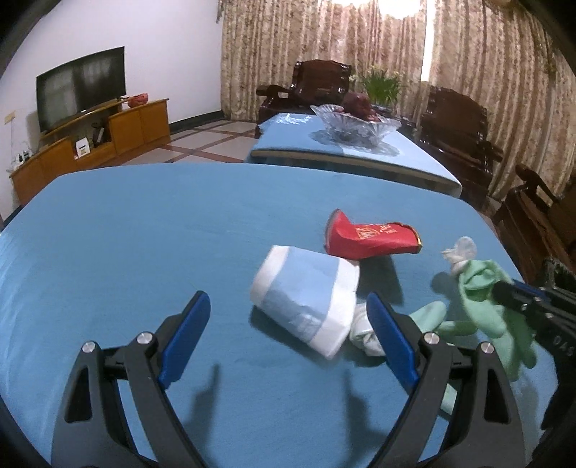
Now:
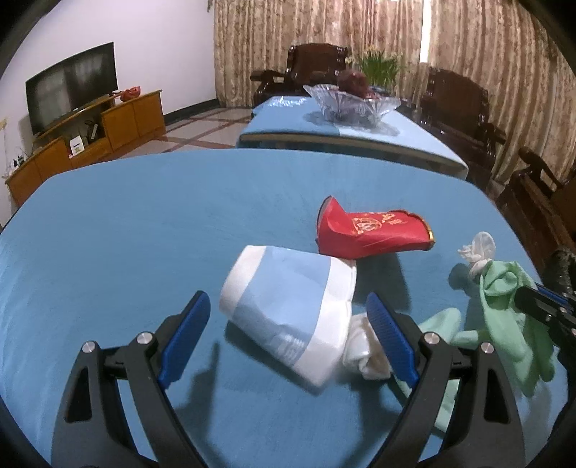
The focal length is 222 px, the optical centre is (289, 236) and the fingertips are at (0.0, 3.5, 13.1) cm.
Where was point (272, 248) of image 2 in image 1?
[293, 248]
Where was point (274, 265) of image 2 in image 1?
[295, 260]
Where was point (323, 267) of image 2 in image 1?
[333, 265]
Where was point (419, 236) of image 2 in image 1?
[410, 241]
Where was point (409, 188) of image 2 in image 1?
[406, 204]
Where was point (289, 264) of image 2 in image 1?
[307, 261]
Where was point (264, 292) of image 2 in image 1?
[289, 281]
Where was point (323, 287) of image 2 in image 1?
[333, 280]
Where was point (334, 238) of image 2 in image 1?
[342, 242]
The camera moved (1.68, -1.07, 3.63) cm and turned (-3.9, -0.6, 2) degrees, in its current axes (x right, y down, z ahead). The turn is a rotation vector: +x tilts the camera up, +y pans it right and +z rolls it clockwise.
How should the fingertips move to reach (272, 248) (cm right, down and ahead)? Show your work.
Match in image 1: (293, 248)
Lens distortion: small
With the camera's turn undone = (293, 248) rotated by (3.9, 0.6, -2) degrees = (295, 233)
Shift in x = 295 - 272 = 23 px
Pixels from centre = 295 - 289 = 6 px
Depth = (focal length * move right - pixels from centre * move ahead) / shift = (222 * 1.68 - 6 * 3.63) / 23 = (372.96 - 21.78) / 23 = 351.18 / 23 = 15.3 cm
Right of the camera = (x - centre x) * depth / focal length = (272 - 289) * 15.3 / 222 = -1.2 cm
Down from the camera = (y - centre y) * depth / focal length = (248 - 236) * 15.3 / 222 = 0.8 cm
Offset = (right, down, depth) - fingertips = (-1.2, 0.8, 15.3) - (0.0, 3.5, 13.1) = (-1.2, -2.7, 2.2) cm
Between the fingers? no
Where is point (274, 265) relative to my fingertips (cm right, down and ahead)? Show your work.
Match in image 1: (295, 260)
Lens distortion: small
With the camera's turn undone = (295, 260) rotated by (3.9, 0.6, -2) degrees = (298, 245)
Shift in x = 298 - 274 = 24 px
Pixels from centre = 298 - 289 = 9 px
Depth = (focal length * move right - pixels from centre * move ahead) / shift = (222 * 1.68 - 9 * 3.63) / 24 = (372.96 - 32.67) / 24 = 340.29 / 24 = 14.2 cm
Right of the camera = (x - centre x) * depth / focal length = (274 - 289) * 14.2 / 222 = -1.0 cm
Down from the camera = (y - centre y) * depth / focal length = (265 - 236) * 14.2 / 222 = 1.9 cm
Offset = (right, down, depth) - fingertips = (-1.0, 1.9, 14.2) - (0.0, 3.5, 13.1) = (-1.0, -1.6, 1.1) cm
Between the fingers? no
